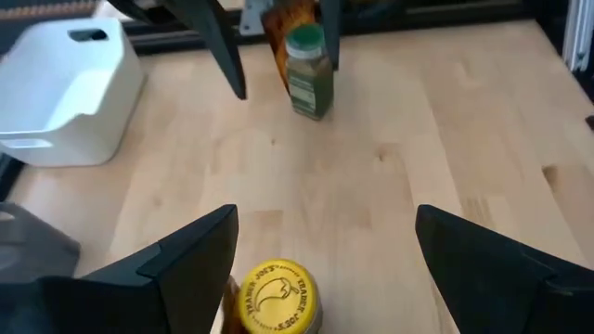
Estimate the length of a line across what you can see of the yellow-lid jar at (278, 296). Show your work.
Actual span ~ 5.0 cm
Edges: (237, 296), (319, 296)
Span in pixels = 319 - 237 = 82 px
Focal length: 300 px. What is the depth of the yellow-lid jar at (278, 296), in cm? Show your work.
Distance from the camera = focal length * actual span / span in pixels = 300 * 5.0 / 82 = 18.3 cm
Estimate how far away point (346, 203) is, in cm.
32.1
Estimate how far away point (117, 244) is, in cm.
32.5
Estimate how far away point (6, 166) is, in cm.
37.6
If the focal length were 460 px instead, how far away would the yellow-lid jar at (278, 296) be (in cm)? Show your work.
Distance from the camera = focal length * actual span / span in pixels = 460 * 5.0 / 82 = 28.0 cm
